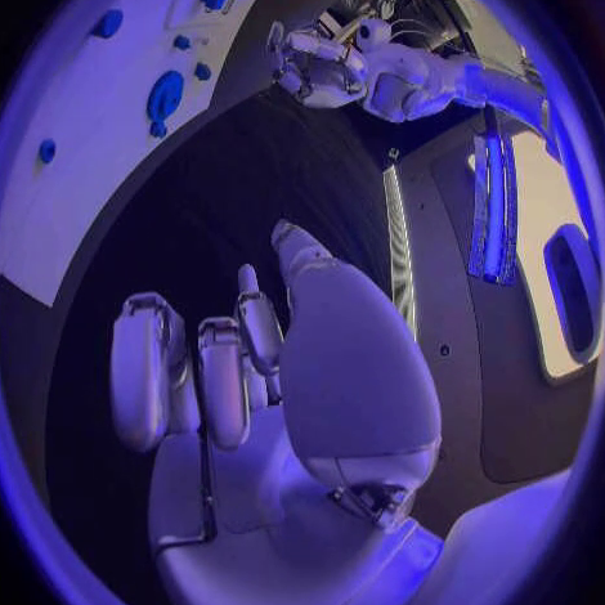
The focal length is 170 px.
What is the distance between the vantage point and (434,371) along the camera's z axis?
1001mm

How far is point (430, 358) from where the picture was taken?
105.2 cm

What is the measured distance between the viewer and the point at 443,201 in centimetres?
130.3

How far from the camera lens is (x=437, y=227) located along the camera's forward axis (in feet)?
4.322

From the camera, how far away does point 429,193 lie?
1463 mm
